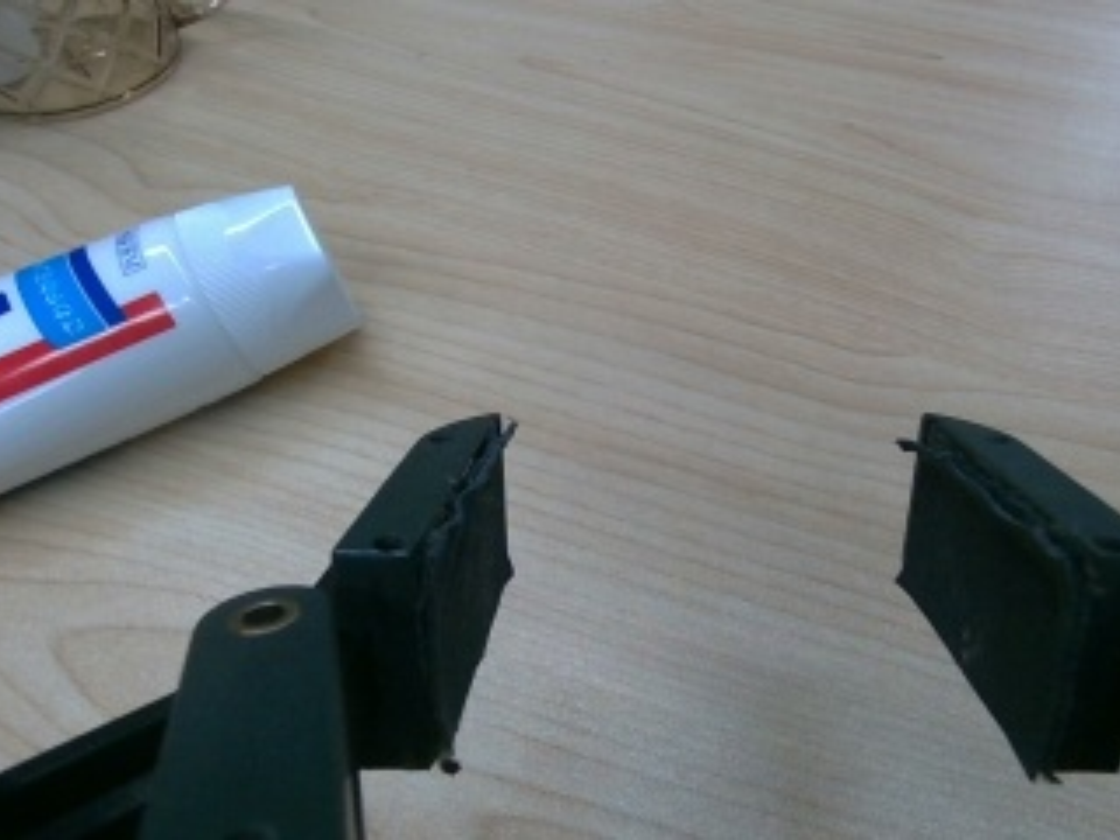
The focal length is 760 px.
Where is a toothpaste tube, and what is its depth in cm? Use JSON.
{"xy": [85, 348], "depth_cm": 14.7}
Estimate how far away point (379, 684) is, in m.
0.069
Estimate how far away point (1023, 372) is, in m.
0.187
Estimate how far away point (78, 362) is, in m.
0.147
